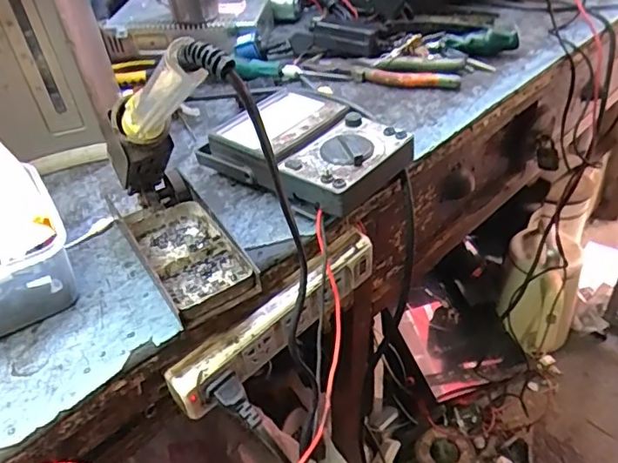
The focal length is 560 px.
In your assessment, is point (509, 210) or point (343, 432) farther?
point (509, 210)

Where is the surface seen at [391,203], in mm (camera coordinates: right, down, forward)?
(85, -29, 574)

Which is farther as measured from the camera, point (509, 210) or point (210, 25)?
point (509, 210)

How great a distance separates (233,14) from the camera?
70.7cm

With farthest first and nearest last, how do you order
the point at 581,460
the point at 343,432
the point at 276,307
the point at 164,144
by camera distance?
the point at 581,460, the point at 343,432, the point at 276,307, the point at 164,144

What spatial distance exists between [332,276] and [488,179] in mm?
405

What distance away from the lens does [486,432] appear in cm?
115.0

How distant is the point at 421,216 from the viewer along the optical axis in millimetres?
682

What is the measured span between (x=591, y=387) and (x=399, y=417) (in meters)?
0.448

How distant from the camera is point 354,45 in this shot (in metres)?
0.695

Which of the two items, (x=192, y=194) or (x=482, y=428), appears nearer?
(x=192, y=194)

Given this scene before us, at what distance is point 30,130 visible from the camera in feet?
1.718

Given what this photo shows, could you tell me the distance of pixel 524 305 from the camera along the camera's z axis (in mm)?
1242

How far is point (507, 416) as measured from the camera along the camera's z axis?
1177mm

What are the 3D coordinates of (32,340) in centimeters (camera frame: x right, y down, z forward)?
(-20.4, 8.1, 41.2)

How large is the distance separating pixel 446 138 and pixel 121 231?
13.09 inches

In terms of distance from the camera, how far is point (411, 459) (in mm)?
1109

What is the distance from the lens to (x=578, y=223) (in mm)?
1333

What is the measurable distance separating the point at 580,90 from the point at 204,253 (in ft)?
2.004

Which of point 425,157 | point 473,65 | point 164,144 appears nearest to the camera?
point 164,144

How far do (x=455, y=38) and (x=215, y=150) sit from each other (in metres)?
0.366

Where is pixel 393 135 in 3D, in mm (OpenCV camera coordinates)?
(76, -86, 498)

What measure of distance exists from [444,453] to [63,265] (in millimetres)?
929
